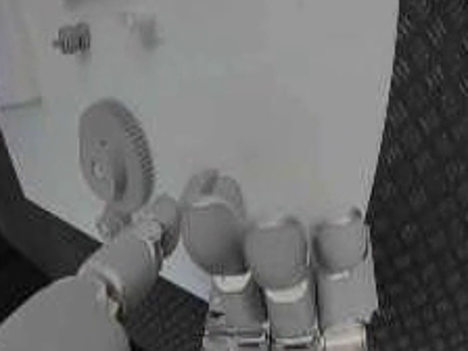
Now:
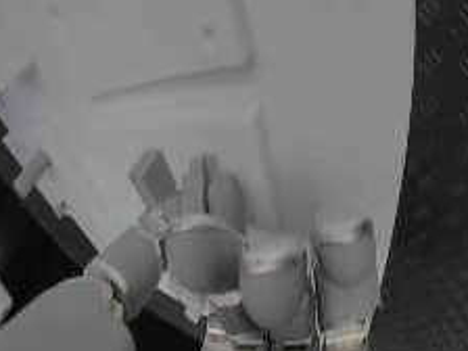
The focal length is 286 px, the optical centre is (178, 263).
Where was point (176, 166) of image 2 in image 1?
out of view
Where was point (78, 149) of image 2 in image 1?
out of view
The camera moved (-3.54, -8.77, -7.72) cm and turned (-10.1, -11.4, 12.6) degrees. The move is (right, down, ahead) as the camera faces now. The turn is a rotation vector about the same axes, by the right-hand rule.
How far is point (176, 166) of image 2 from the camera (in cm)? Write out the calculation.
In image 1: out of view, so can't triangulate
Estimated depth ≈ 14.1 cm
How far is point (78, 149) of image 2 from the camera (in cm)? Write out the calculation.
In image 1: out of view, so can't triangulate
Estimated depth ≈ 21.3 cm
